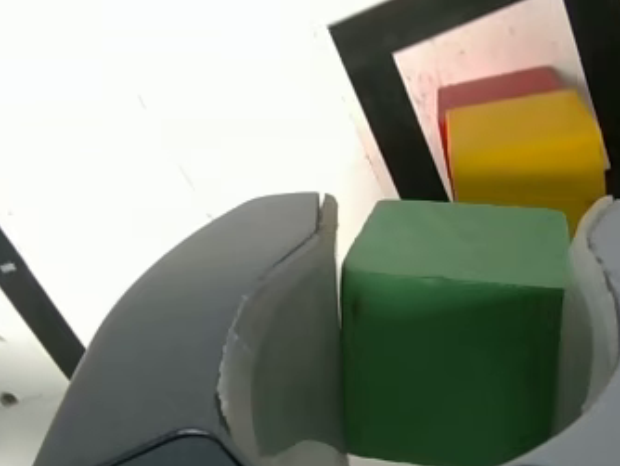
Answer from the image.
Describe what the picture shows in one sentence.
A gripper with grey fingers holds a green block above a white surface, with a yellow block and a red block near a black border in the upper right.
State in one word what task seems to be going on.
Stacking
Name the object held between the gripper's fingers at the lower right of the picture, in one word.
Block
distance from camera to the green cube at column 461, row 333 in centimeters? Round it. Tell me briefly.
Roughly 12 cm.
How do the point at column 277, row 186 and the point at column 418, row 353 compare, which is closer to the camera? Tell me briefly.
It's the point at column 418, row 353.
what's the real distance the point at column 418, row 353 to the point at column 468, row 374
Use centimeters. Round it. Tell me briefly.
I'd say 1 cm.
